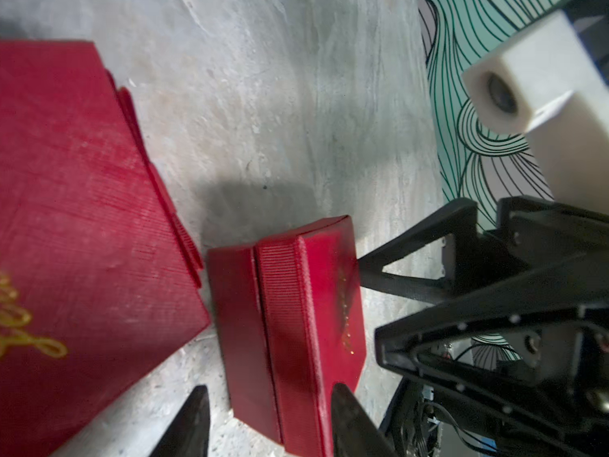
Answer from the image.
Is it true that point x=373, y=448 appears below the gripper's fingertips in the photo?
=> yep
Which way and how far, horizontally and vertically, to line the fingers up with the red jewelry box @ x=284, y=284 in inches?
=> right by 0.2 in / up by 1.0 in
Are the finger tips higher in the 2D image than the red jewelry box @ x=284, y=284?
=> nope
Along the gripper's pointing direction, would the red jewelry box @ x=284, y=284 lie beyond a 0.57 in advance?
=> yep
